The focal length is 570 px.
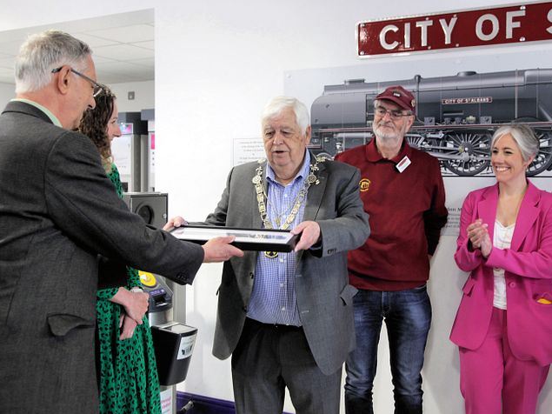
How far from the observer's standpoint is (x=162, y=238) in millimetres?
1547

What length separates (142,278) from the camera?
2.87 metres

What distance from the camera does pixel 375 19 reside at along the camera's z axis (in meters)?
3.11

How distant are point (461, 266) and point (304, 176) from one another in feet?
3.31

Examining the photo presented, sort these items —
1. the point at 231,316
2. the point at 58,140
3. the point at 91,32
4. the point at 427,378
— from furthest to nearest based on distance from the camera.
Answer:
1. the point at 91,32
2. the point at 427,378
3. the point at 231,316
4. the point at 58,140

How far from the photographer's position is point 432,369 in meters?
3.08

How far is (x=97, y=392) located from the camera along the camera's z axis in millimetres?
1483

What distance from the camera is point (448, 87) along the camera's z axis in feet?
9.73

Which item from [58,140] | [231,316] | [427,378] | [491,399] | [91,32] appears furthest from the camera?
[91,32]

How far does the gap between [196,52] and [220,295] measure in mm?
2023

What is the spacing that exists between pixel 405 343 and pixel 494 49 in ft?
5.05

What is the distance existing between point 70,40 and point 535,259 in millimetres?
1985

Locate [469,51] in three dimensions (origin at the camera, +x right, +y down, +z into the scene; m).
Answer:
(1.00, -0.80, 2.93)

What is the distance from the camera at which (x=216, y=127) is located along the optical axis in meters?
3.57

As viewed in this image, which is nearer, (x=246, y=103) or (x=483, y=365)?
(x=483, y=365)

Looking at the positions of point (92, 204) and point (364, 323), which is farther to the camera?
point (364, 323)

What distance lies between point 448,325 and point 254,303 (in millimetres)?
1437

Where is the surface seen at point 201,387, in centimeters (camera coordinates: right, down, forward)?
(-48, 117, 368)

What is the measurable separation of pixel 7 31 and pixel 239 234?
3.54 meters

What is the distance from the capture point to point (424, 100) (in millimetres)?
3021

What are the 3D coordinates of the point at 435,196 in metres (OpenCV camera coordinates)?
(0.78, -0.05, 2.77)

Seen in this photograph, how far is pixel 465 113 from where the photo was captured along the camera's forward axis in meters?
2.94

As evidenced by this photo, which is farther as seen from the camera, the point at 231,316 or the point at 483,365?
the point at 483,365
